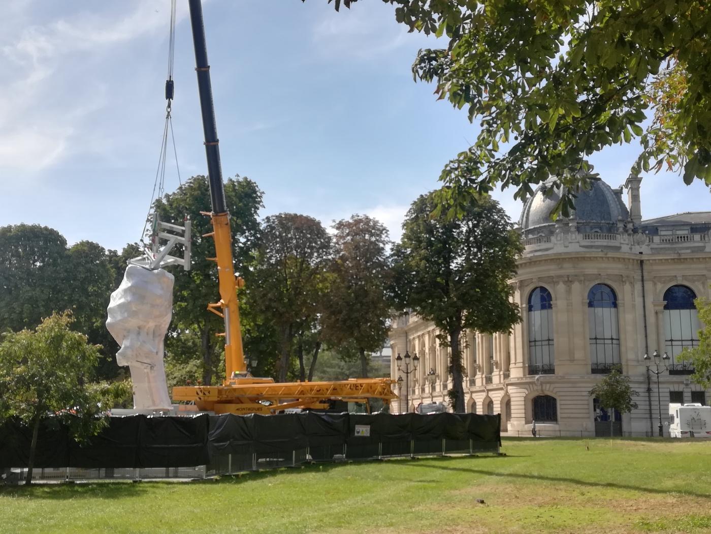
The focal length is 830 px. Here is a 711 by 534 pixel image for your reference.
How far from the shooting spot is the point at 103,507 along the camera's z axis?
16750mm

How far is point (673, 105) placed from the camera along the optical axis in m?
14.8

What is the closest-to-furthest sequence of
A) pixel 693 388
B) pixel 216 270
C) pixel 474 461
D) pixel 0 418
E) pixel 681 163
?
1. pixel 681 163
2. pixel 0 418
3. pixel 474 461
4. pixel 216 270
5. pixel 693 388

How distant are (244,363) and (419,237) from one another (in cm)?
2179

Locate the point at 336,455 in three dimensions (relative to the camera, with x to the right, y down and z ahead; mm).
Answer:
(-635, 6449, 28281)

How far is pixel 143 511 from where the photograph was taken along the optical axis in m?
16.2

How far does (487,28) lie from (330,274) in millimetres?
40490

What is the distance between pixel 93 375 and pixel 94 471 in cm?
333

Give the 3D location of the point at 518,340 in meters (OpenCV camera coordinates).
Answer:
(13.91, 6.25, 70.31)

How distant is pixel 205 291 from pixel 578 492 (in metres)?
34.0

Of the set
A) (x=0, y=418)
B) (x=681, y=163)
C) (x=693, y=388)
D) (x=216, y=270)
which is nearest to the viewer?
(x=681, y=163)

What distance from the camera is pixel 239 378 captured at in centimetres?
3184

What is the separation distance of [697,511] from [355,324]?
34.9 m

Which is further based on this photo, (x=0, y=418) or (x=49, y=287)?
(x=49, y=287)

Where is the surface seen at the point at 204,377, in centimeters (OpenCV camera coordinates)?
(-928, 679, 5069)

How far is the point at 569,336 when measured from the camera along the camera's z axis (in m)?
67.9

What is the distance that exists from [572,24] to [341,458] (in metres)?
18.7

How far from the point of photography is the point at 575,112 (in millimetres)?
10531

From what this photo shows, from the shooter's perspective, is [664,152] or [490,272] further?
[490,272]

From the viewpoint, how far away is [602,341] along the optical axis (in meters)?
68.7

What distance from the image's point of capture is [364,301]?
162 feet

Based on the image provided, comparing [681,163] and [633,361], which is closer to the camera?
[681,163]

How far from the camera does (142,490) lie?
19.8 metres
